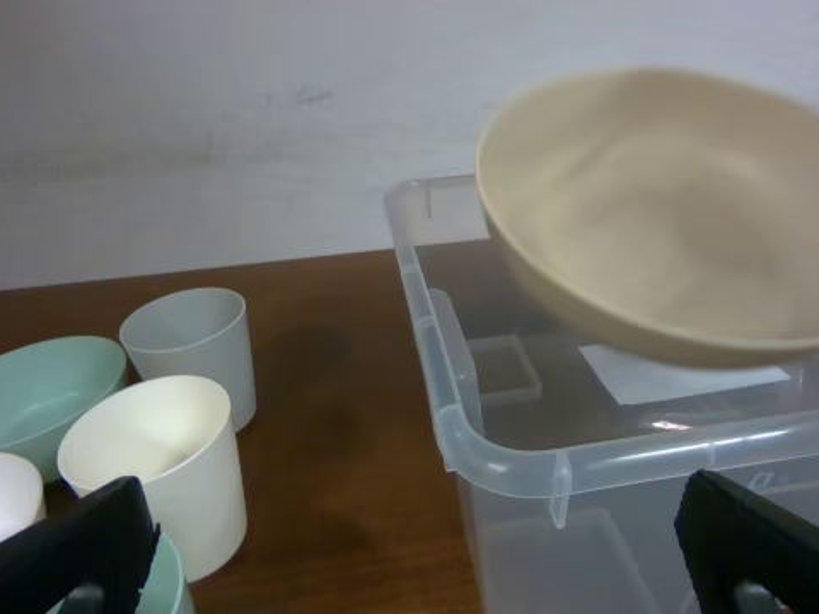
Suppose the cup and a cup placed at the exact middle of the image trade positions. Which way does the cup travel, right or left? right
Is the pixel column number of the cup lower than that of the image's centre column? yes
